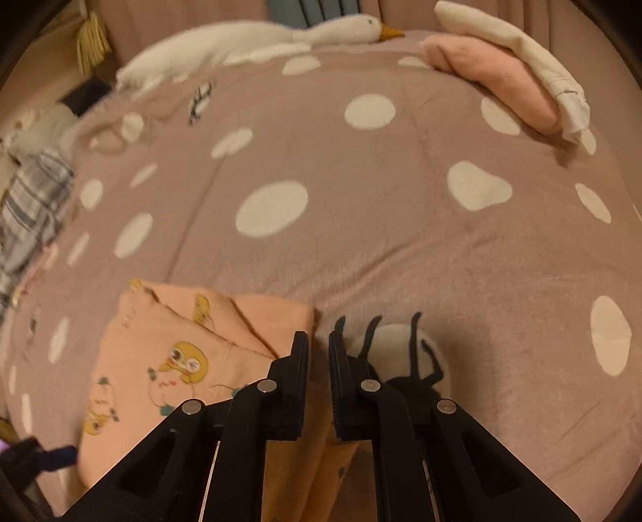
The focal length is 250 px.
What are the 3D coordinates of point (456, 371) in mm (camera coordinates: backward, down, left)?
(-114, 52, -74)

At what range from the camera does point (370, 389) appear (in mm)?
77

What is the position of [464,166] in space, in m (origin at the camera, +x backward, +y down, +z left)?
(-0.198, -0.108, -0.142)

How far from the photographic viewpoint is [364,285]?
153mm

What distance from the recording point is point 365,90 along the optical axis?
27.4 cm

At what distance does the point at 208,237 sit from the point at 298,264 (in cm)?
9.9

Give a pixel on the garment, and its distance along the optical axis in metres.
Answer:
(168, 361), 0.126 metres

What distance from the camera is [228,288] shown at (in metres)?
0.172

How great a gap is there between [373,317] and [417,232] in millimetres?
74

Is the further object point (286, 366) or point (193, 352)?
point (193, 352)

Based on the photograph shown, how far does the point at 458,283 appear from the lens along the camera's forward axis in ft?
0.462

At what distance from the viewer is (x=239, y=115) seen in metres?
0.323

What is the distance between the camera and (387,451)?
0.051 meters

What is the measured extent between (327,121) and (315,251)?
211mm

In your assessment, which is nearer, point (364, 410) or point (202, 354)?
point (364, 410)

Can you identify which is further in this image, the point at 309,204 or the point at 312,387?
the point at 309,204

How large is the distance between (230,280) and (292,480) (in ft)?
0.458

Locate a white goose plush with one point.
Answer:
(321,31)

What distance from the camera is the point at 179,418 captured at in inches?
2.36
